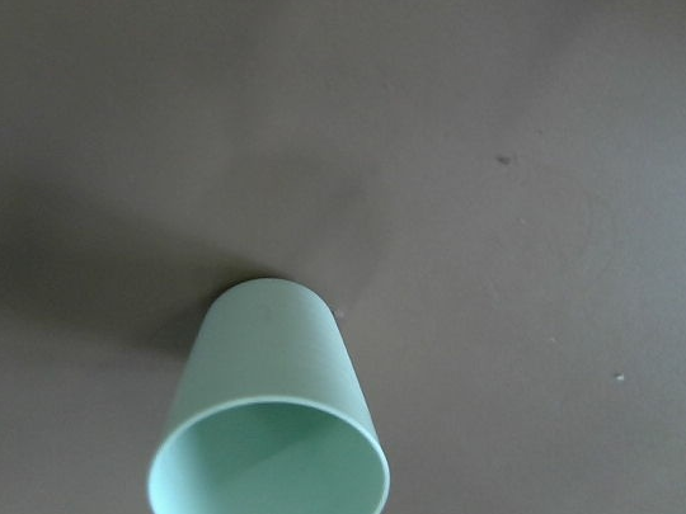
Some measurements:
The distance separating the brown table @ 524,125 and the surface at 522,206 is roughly 0.034 m.
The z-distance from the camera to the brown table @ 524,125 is 0.222 m.
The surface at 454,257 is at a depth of 0.249 m.
